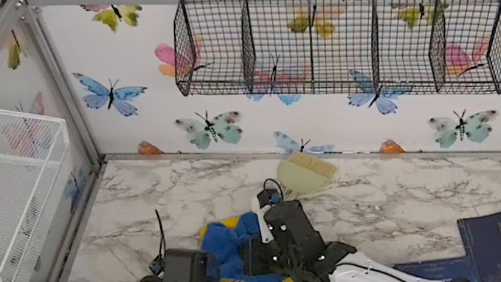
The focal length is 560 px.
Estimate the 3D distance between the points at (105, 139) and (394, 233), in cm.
67.2
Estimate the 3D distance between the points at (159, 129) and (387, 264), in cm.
59.0
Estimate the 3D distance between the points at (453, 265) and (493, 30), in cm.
43.0
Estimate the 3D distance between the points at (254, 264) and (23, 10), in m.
0.583
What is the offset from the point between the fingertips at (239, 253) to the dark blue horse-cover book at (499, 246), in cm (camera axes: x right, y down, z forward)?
49.7, -1.1, 2.3
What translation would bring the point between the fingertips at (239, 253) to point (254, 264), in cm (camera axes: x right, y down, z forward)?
4.1, 1.1, -9.7
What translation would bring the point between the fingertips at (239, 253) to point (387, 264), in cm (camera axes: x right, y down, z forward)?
27.8, 2.1, 0.7
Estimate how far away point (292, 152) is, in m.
1.241
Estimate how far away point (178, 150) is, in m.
1.271
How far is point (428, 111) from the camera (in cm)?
119.8
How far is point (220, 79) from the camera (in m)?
0.995
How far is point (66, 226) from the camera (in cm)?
117.5
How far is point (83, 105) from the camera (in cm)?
116.6
